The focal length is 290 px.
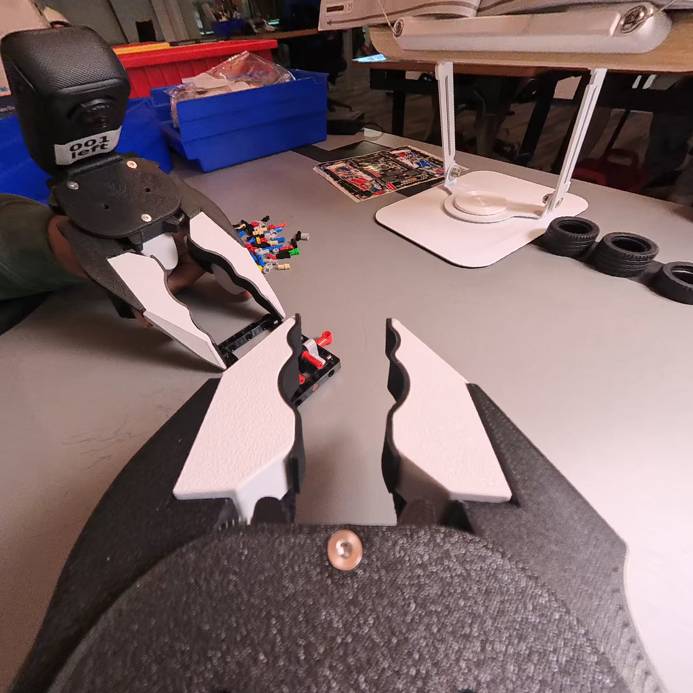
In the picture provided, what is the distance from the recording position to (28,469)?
0.184m

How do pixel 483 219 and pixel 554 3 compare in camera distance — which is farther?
pixel 483 219

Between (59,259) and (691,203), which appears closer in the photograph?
(59,259)

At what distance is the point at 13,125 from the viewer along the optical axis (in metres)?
0.448

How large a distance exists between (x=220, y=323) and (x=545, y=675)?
0.272 meters

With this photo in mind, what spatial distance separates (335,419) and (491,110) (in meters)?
1.868

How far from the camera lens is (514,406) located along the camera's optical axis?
191 millimetres

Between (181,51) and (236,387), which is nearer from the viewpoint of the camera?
(236,387)

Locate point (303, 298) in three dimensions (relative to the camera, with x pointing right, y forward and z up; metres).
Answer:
(-0.041, 0.277, 0.046)

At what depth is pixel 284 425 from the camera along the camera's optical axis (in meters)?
0.077

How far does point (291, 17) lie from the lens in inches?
103.97

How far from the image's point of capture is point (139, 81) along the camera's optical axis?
58.8cm

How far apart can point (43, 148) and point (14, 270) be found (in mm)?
144

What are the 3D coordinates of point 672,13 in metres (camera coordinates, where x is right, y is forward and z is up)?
(0.189, 0.169, 0.193)

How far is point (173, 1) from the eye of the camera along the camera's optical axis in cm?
498.5

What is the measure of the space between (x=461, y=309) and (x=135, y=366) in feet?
0.903

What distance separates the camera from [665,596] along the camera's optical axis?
12.7 cm

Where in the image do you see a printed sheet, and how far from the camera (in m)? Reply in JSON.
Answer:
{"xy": [382, 172], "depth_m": 0.475}
